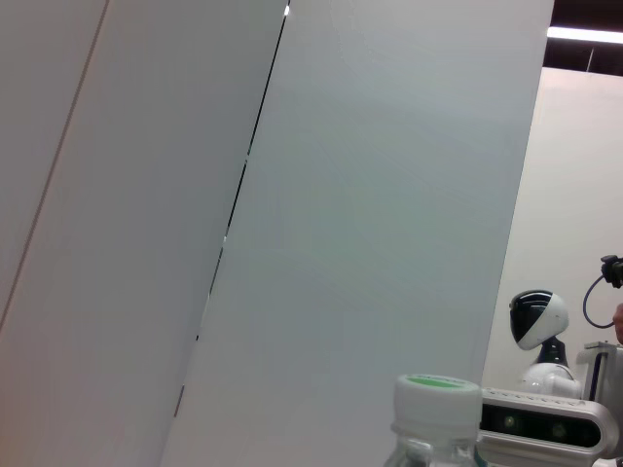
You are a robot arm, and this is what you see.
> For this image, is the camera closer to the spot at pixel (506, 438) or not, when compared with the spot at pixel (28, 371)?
yes
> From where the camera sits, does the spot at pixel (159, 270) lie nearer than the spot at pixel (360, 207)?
yes
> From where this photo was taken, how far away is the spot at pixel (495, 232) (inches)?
31.7 inches
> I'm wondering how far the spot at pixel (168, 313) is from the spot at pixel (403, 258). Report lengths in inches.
12.7 inches
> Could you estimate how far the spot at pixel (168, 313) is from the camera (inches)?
29.5 inches
